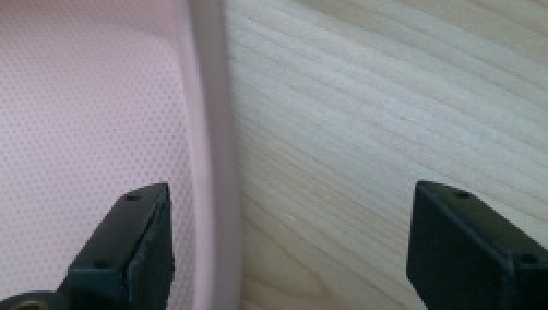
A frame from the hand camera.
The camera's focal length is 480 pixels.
How far away from the viewer does the table slipper @ 64,127 sit? Answer: 13.5 cm
The spot at pixel 295,243 and the spot at pixel 36,217: which one is nearer to the camera? Answer: The spot at pixel 36,217
Note to self: check how much farther the spot at pixel 322,7 is from the camera than the spot at pixel 147,29. Answer: 3.1 cm
From this vantage point, how far off is the spot at pixel 36,210? Answer: 12.8 cm
Find the depth of the spot at pixel 505,197. Answer: 16.0 cm
